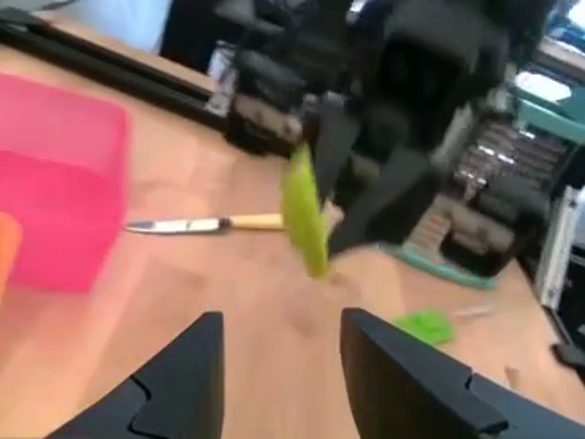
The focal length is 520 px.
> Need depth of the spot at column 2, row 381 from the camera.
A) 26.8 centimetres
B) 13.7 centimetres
A
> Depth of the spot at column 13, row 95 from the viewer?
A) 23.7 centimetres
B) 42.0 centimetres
B
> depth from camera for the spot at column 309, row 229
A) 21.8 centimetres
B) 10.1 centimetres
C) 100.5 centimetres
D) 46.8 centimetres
A
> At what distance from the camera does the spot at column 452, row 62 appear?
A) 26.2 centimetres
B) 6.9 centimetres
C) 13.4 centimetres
A
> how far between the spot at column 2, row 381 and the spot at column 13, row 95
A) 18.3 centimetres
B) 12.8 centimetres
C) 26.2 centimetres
C
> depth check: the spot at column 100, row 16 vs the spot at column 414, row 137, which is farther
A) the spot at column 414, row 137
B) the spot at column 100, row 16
B
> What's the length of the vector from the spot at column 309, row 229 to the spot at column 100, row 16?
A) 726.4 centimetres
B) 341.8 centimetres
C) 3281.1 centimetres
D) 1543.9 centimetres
B
